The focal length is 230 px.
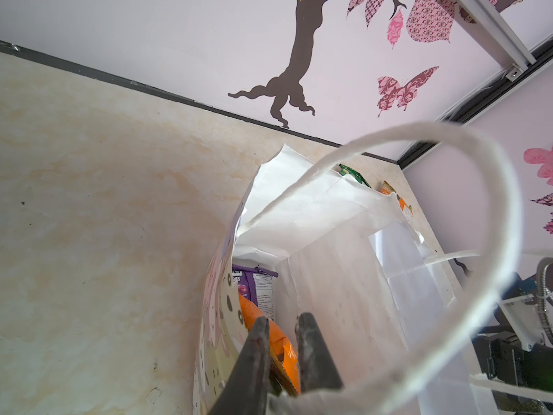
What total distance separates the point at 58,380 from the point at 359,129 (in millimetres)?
842

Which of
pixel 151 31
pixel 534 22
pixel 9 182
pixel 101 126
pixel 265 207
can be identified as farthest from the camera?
pixel 534 22

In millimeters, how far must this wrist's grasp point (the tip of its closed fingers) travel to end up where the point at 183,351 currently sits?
274

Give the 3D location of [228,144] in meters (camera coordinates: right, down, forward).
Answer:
(-0.107, -0.134, 0.518)

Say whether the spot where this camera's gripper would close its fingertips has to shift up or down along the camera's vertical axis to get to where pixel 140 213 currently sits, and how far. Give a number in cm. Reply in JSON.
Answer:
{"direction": "up", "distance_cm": 4.0}

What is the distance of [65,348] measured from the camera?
261 millimetres

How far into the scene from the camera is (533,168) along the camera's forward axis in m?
0.65

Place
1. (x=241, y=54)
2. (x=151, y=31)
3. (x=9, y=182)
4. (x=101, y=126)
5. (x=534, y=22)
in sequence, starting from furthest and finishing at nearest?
1. (x=534, y=22)
2. (x=241, y=54)
3. (x=151, y=31)
4. (x=101, y=126)
5. (x=9, y=182)

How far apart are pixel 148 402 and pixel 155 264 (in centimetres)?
15.0

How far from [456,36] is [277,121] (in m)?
0.50

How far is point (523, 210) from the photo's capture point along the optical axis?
2.166 ft

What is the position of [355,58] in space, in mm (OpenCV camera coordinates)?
(196, -346, 562)

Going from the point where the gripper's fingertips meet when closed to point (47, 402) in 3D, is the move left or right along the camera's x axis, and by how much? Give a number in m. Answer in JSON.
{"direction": "left", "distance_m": 0.228}

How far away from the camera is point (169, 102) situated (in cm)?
49.7

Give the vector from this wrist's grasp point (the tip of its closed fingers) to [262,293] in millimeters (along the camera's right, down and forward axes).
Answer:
(-22, 72, 253)

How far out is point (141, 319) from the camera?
30.2 centimetres

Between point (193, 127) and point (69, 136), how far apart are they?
0.20m

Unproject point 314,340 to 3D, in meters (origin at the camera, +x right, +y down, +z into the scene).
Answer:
(0.013, 0.042, 0.078)

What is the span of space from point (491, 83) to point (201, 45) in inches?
35.44

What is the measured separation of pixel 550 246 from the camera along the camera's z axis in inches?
24.36

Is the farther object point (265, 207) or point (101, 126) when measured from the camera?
point (101, 126)

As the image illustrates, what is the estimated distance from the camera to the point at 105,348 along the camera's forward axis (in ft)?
0.90

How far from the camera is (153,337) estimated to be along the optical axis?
0.984 feet

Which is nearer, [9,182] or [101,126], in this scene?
[9,182]

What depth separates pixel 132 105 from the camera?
17.66 inches

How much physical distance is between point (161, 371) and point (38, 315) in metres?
0.15

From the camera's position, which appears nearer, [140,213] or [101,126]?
[140,213]
